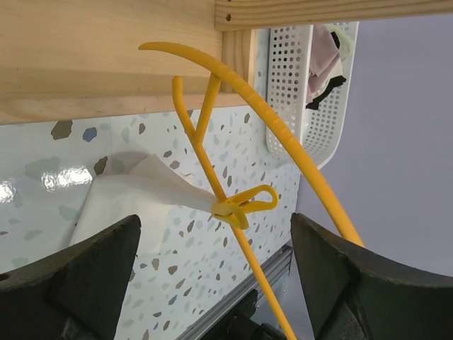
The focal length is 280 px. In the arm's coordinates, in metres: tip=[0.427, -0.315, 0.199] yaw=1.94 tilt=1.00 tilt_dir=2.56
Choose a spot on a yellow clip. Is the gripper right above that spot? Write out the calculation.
Yellow clip: pixel (231, 210)
Where the gripper would land: (64, 156)
Offset right in the image ~ 0.031 m
Offset up in the image ~ -0.012 m
Image right, in the arm's axes = (cos(yaw), sin(yaw)) = (cos(1.94), sin(1.94)) = (-0.361, 0.933)
Image up, in the arm's axes = (-sin(yaw), cos(yaw)) = (-0.933, -0.361)
Move = offset right * image right + offset up * image up = 0.031 * (-0.361, 0.933) + (-0.012) * (-0.933, -0.361) = (0.000, 0.033) m
New position = tip + move = (0.427, -0.315) + (0.000, 0.033) = (0.427, -0.282) m
Length of the move = sqrt(0.000**2 + 0.033**2) = 0.033 m
Lined up (within 0.02 m)? 0.033 >= 0.02, so no
